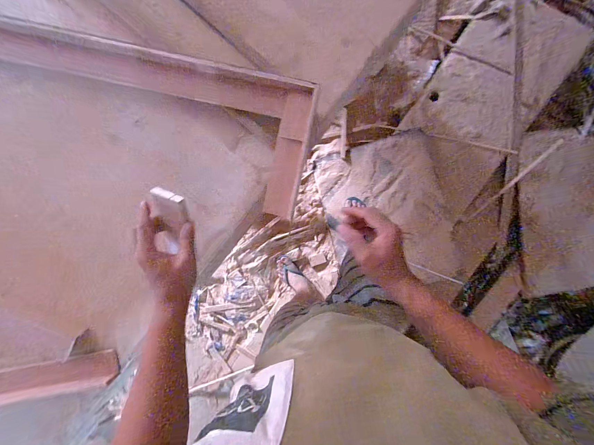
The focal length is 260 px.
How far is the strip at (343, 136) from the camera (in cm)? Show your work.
Edges: (345, 107), (343, 160)
Actual span ≈ 26.0 cm
Span in the image = √((345 − 343)² + (160 − 107)²) = 53 px
Distance from the camera = focal length × actual span / span in the image = 260 × 26.0 / 53 = 127.5 cm
